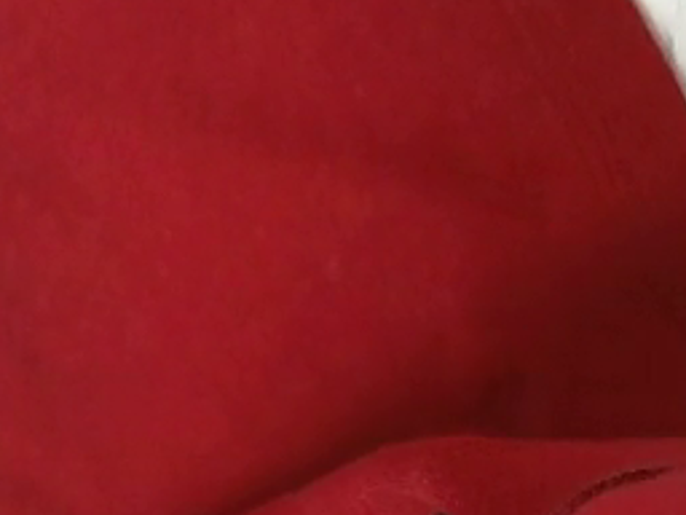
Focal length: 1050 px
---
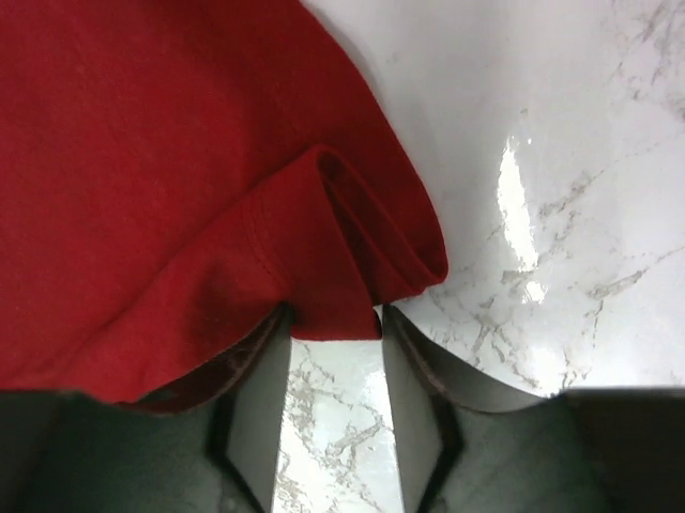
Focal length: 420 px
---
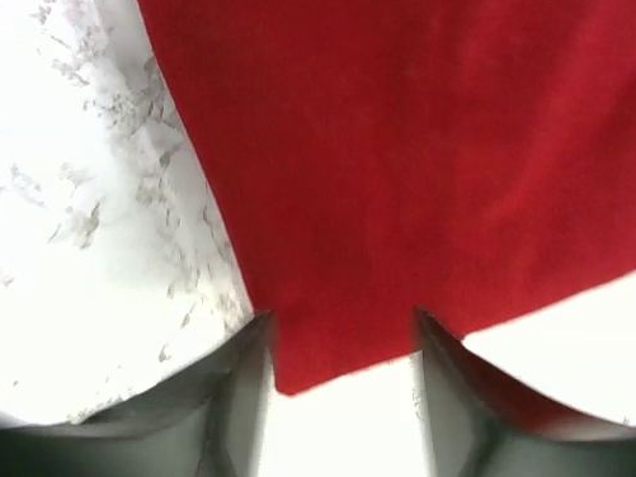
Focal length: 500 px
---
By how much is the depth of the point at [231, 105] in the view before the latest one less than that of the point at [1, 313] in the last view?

2.7 centimeters

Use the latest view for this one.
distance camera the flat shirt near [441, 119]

14.6 centimeters

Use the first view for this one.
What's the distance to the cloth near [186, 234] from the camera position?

27.1 centimeters

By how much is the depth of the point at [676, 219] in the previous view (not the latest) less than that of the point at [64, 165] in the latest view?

2.2 centimeters

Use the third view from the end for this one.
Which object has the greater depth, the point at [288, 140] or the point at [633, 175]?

the point at [288, 140]

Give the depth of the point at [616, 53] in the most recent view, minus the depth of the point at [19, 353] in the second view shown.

-4.7 centimeters

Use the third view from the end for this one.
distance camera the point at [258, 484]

27.3 centimeters

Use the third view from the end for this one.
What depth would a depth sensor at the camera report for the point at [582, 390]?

22.5 centimeters

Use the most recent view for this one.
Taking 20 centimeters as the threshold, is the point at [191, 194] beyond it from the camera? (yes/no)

no

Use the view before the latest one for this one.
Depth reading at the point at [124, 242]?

15.6 centimeters

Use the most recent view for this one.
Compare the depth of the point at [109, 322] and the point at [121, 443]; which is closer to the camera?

the point at [121, 443]

